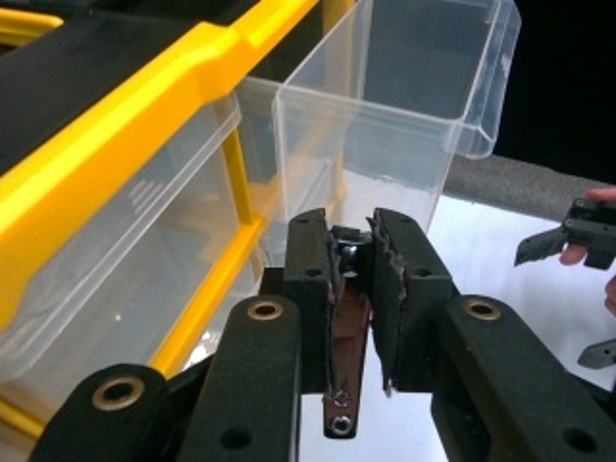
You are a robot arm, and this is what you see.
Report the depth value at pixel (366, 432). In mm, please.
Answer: Roughly 349 mm.
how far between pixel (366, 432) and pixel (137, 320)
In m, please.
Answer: Approximately 0.264 m.
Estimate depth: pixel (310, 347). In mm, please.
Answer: It's 82 mm away.
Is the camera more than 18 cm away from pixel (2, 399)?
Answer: No.
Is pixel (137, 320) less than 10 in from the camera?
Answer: Yes.
